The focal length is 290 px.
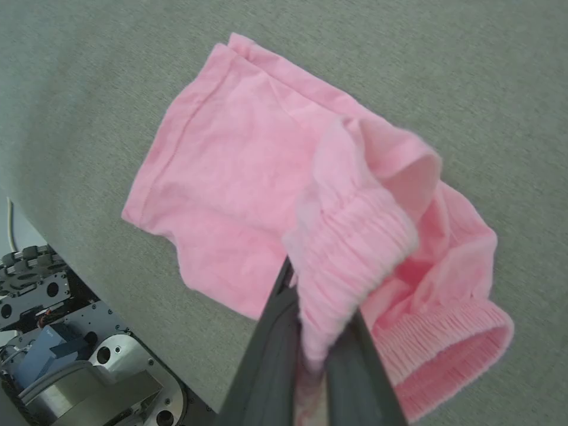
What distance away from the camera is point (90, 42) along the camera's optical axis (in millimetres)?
302

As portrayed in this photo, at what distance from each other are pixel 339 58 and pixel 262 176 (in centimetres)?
12.2

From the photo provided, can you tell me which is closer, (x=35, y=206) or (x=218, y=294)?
(x=218, y=294)

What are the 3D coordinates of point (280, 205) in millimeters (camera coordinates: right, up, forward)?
(-2, 6, 213)

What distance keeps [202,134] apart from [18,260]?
49.2cm

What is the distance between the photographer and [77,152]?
291 millimetres

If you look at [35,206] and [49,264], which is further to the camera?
[49,264]

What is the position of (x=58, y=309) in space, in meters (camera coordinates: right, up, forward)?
(-0.387, -0.166, 0.526)

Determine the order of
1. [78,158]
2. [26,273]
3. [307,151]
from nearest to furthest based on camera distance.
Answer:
[307,151] → [78,158] → [26,273]

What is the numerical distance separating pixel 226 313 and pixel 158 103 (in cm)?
19.2

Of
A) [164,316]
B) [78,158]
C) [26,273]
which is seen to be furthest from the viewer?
[26,273]

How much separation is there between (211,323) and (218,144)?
14.2 centimetres

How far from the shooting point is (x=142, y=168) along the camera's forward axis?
0.242 m

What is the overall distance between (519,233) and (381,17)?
0.210 m

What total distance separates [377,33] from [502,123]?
4.99 inches

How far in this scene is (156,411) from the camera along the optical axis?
17.18 inches

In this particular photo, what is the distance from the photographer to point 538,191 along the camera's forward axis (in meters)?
0.192

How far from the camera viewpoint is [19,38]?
1.102 ft

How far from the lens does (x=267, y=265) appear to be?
215 millimetres

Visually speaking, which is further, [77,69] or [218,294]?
[77,69]

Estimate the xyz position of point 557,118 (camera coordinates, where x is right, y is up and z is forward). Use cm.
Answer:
(21.1, 7.4, 20.1)

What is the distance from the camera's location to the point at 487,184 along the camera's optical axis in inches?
7.86

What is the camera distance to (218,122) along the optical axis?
9.24 inches
